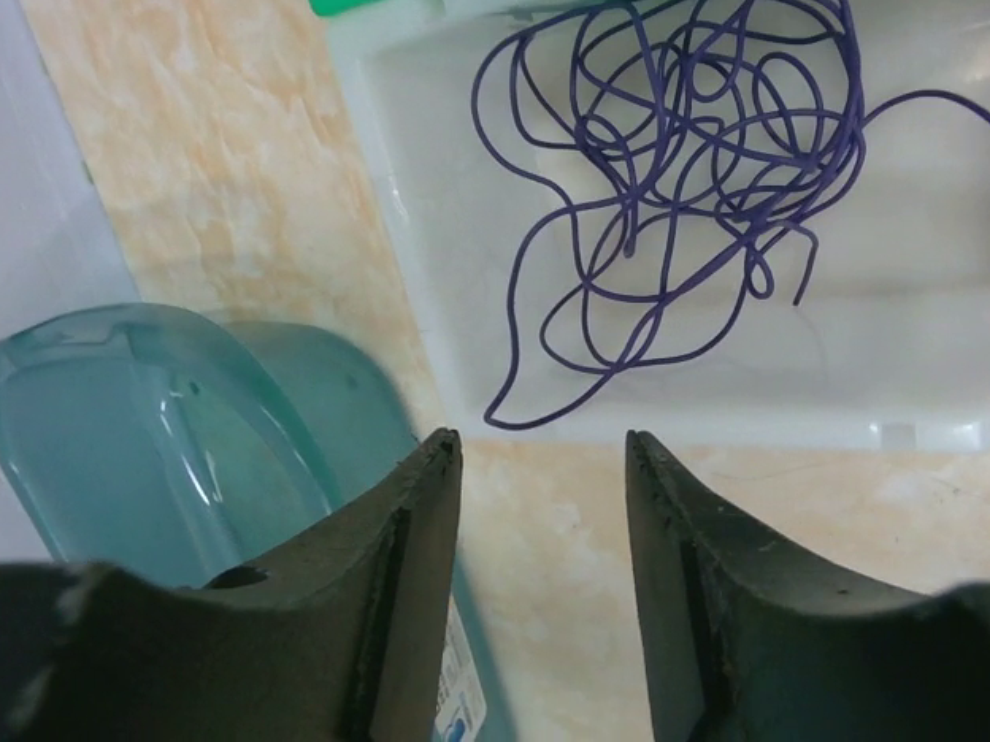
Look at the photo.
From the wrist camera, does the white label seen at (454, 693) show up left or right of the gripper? It's left for the white label seen at (454, 693).
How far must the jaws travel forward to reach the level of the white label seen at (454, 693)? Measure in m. Something like 0.008m.
